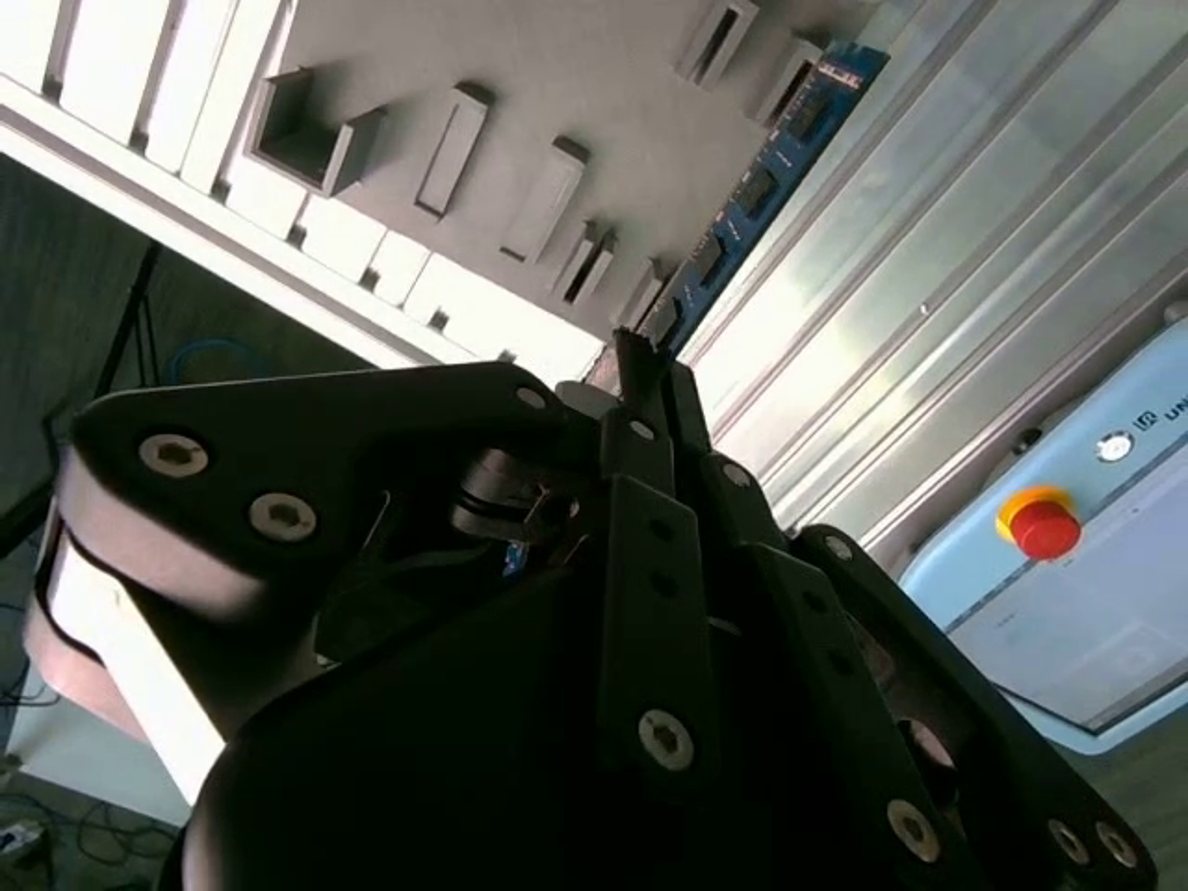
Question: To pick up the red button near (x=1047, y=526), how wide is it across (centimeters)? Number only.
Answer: 3.6

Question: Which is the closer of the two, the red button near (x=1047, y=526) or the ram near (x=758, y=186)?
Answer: ram

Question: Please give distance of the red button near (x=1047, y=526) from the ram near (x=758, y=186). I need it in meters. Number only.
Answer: 0.289

